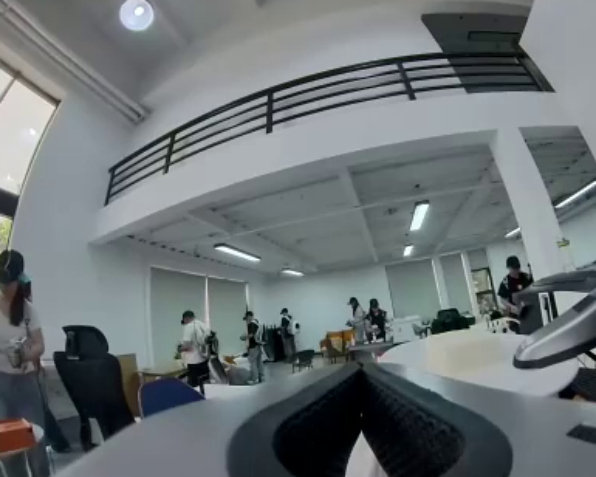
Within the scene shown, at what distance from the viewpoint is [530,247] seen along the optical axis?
1249 mm

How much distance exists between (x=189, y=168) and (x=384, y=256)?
4.102m

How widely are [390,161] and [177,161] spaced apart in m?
2.534

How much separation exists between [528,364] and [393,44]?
3.505m

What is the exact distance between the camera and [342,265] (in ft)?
17.249

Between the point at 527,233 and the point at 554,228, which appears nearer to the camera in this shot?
the point at 554,228

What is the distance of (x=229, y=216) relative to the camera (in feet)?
11.069

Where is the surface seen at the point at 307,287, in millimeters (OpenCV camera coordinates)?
(196, 1133, 5403)

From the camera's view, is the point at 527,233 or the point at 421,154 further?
the point at 421,154

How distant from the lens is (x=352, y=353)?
12.078ft

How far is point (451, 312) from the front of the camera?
2.799 metres

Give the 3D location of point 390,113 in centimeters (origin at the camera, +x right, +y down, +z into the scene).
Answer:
(74.8, -109.1, 177.5)

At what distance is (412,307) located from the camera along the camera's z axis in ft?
14.978

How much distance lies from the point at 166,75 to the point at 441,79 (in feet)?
13.974

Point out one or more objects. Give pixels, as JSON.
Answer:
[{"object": "plate", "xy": [471, 360]}]

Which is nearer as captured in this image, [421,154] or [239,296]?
[421,154]

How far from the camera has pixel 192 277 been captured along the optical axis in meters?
5.038

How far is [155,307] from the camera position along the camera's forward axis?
3.999 meters
